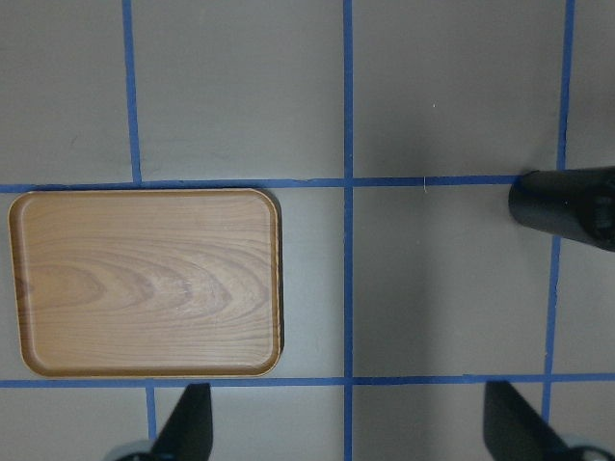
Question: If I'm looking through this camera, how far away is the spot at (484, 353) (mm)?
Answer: Approximately 534 millimetres.

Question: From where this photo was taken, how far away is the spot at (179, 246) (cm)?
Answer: The spot at (179, 246) sits about 52 centimetres away.

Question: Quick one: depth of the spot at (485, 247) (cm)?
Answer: 52 centimetres.

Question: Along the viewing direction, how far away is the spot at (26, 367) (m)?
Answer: The depth is 0.54 metres.

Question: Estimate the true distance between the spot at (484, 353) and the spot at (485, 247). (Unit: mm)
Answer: Just about 129 millimetres.

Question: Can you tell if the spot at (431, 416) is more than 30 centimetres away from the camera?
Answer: Yes.

